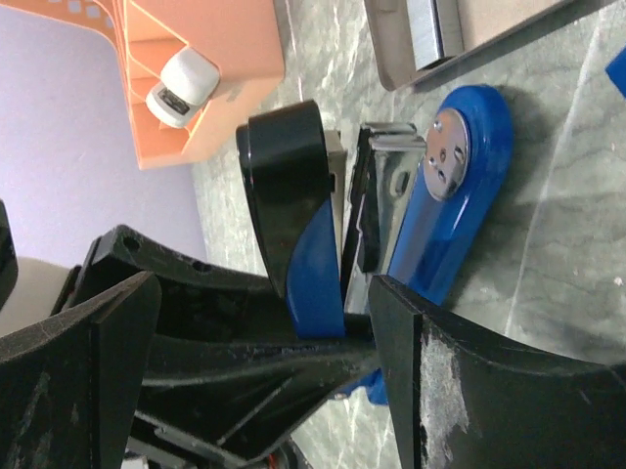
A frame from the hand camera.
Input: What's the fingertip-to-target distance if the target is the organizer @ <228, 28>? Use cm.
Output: 18.2 centimeters
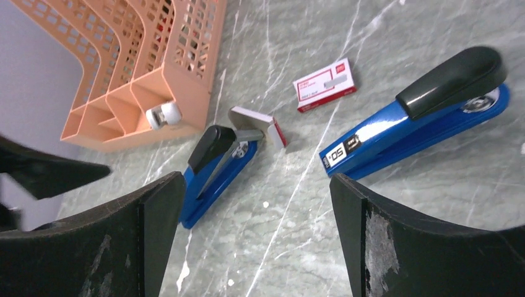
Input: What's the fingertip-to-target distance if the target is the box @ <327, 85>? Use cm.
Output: 18.4 centimeters
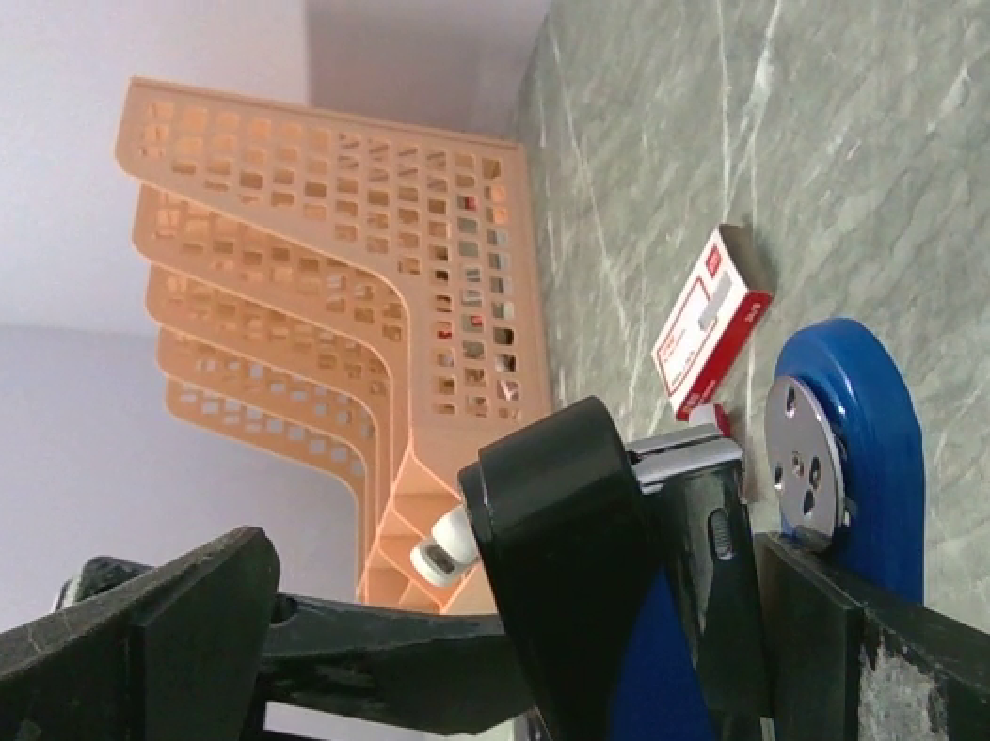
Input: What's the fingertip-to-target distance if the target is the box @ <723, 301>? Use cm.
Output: 17.7 centimeters
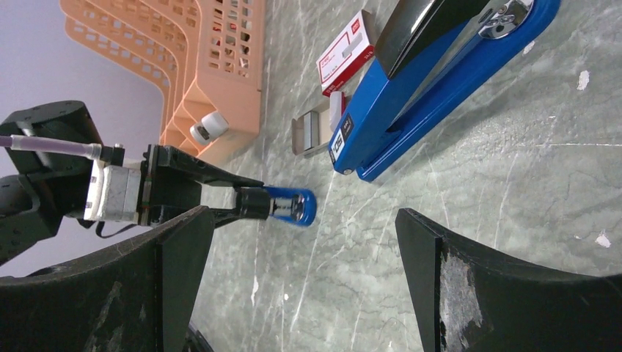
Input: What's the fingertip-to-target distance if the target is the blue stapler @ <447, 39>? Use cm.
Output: 10.6 centimeters
